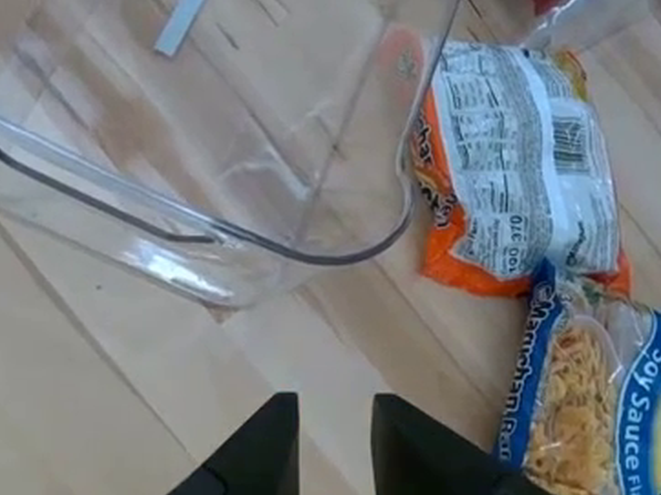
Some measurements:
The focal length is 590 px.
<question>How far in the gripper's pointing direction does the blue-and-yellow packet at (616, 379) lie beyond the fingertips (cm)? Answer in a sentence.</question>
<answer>Looking down the gripper's axis, the fingertips are behind the blue-and-yellow packet at (616, 379) by 13.8 cm.</answer>
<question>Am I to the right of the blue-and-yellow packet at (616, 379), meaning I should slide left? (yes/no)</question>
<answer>No</answer>
